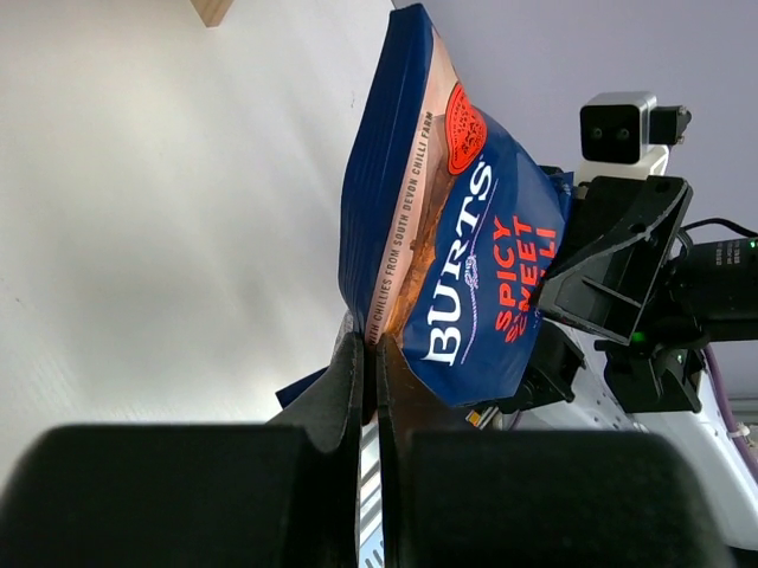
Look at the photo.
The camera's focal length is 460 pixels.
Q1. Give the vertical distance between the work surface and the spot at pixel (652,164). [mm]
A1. 298 mm

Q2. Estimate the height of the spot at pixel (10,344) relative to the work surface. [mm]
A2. 0 mm

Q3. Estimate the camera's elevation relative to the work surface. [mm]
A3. 387 mm

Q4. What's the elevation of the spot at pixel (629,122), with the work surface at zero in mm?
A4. 295 mm

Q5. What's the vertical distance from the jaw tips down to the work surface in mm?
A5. 271 mm

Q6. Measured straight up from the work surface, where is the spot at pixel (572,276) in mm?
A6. 274 mm

